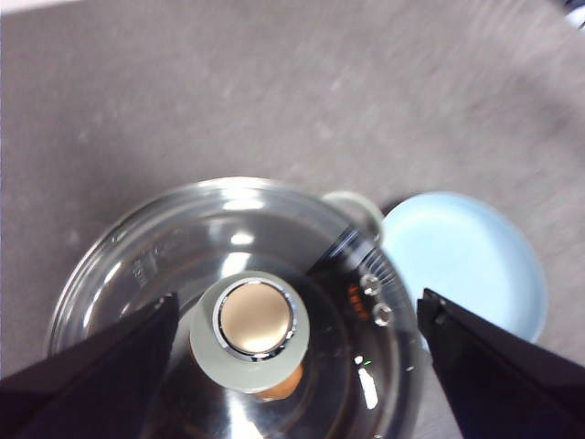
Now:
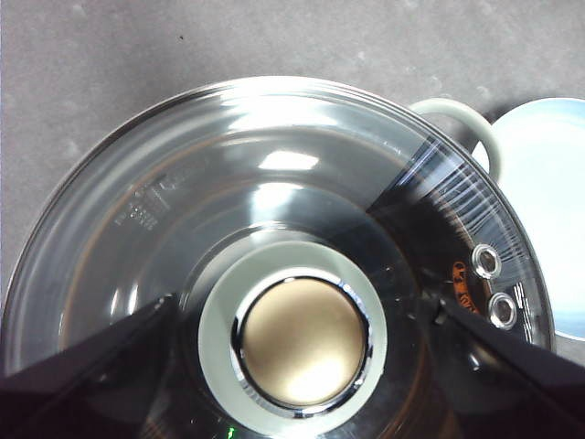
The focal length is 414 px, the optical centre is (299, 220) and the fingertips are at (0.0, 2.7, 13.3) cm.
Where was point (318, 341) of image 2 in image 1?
[264, 316]
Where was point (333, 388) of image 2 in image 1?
[273, 343]
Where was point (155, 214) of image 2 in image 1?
[148, 275]
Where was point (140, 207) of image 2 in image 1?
[140, 268]
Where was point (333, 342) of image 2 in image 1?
[273, 317]
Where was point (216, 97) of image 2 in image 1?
[195, 191]
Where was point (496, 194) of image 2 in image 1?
[377, 250]
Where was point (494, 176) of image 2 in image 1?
[381, 242]
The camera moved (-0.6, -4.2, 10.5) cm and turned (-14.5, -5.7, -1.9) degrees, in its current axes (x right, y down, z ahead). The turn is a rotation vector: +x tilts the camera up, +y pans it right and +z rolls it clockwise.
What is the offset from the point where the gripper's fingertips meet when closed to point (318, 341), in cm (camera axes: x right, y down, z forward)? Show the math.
Match in image 1: (264, 316)
Lens distortion: small
Corrected for the turn = (264, 316) rotated by (14.5, 5.7, 1.9) degrees = (304, 209)
Disparity in y = 209 - 341 = -132 px
Pixels from centre = 209 - 220 = -11 px
Depth = (focal length * move down - pixels from centre * move ahead) / disparity = (414 * (-4.2) - (-11) * 10.5) / (-132) = (-1738.8 - (-115.5)) / (-132) = -1623.3 / (-132) = 12.3 cm
Right of the camera = (x - centre x) * depth / focal length = (318 - 299) * 12.3 / 414 = 0.6 cm
Down from the camera = (y - centre y) * depth / focal length = (341 - 220) * 12.3 / 414 = 3.6 cm
From the fingertips = (right, down, depth) - fingertips = (0.6, 3.6, 12.3) - (0.0, 2.7, 13.3) = (0.6, 0.9, -1.0) cm
If I closed now, would that point be between the fingertips? yes
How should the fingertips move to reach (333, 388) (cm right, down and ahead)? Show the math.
Match in image 1: (273, 343)
Lens distortion: small
Corrected for the turn = (273, 343) rotated by (14.5, 5.7, 1.9) degrees = (312, 234)
Disparity in y = 234 - 388 = -154 px
Pixels from centre = 234 - 220 = 14 px
Depth = (focal length * move down - pixels from centre * move ahead) / disparity = (414 * (-4.2) - 14 * 10.5) / (-154) = (-1738.8 - 147) / (-154) = -1885.8 / (-154) = 12.2 cm
Right of the camera = (x - centre x) * depth / focal length = (333 - 299) * 12.2 / 414 = 1.0 cm
Down from the camera = (y - centre y) * depth / focal length = (388 - 220) * 12.2 / 414 = 5.0 cm
From the fingertips = (right, down, depth) - fingertips = (1.0, 5.0, 12.2) - (0.0, 2.7, 13.3) = (1.0, 2.3, -1.1) cm
If I closed now, would that point be between the fingertips? no
